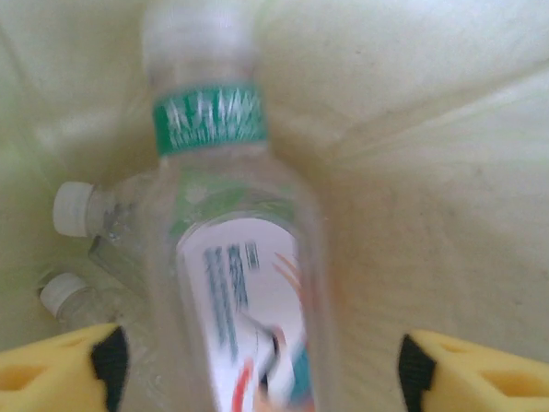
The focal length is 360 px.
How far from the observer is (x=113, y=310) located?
0.869 ft

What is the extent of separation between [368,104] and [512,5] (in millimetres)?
57

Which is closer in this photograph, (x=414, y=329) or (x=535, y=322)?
(x=535, y=322)

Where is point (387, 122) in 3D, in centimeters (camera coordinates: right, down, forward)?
(4.6, -3.4, 15.0)

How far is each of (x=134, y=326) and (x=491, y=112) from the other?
259 mm

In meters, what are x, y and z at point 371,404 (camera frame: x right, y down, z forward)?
(0.057, 0.116, 0.211)

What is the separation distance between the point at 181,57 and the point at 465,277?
0.496 feet

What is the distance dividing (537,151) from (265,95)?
0.105 m

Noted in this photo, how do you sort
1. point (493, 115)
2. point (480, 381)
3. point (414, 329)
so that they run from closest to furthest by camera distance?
point (480, 381)
point (493, 115)
point (414, 329)

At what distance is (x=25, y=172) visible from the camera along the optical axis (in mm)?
171

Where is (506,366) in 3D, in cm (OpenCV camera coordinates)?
(4.6, 3.2, 7.2)

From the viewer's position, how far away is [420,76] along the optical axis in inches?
4.86

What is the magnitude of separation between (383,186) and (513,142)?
0.071 meters

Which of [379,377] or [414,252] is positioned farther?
[379,377]

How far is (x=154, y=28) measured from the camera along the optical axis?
131 mm

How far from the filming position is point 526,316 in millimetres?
139

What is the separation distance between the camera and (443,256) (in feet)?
0.566

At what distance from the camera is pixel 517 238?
13.7 centimetres

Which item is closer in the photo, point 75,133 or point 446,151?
point 446,151

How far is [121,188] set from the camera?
219mm

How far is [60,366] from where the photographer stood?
66 millimetres

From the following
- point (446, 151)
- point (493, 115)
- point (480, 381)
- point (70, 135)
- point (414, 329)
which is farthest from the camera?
point (414, 329)

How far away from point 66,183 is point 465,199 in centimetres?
20.3
